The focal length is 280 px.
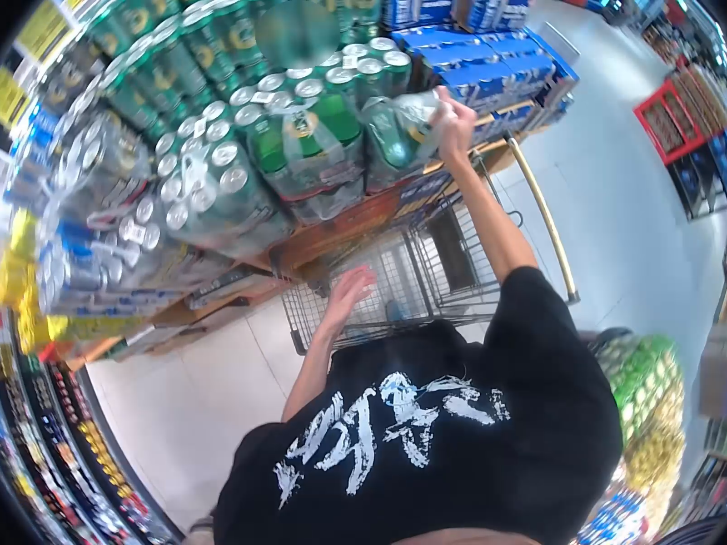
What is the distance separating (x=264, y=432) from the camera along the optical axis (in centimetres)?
34.1

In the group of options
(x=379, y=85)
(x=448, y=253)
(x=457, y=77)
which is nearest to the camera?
(x=457, y=77)

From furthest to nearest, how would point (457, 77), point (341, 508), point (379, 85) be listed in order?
point (379, 85)
point (457, 77)
point (341, 508)

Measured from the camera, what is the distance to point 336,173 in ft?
1.711

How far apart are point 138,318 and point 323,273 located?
2.604ft

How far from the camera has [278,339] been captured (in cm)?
143.3

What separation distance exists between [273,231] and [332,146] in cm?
30.1

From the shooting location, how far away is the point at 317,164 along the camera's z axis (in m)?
0.457

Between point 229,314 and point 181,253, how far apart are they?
3.174ft

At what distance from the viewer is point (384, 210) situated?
0.967 m

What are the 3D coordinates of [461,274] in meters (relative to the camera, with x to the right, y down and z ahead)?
(0.329, 0.008, 0.894)

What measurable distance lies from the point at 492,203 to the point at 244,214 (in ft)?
1.460

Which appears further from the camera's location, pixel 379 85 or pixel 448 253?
pixel 448 253

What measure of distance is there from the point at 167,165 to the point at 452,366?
2.250ft

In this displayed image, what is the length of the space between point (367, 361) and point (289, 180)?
39.0 cm

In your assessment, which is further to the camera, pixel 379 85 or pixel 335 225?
pixel 335 225

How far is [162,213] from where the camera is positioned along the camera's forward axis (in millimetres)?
426

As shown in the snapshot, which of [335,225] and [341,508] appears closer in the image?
[341,508]

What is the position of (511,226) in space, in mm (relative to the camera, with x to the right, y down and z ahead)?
(226, -71, 382)

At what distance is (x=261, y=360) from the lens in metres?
1.375

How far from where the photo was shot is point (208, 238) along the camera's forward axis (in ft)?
1.678

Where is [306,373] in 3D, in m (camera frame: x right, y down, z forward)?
(-0.104, 0.182, 0.476)

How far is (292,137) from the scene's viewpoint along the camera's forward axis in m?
0.421
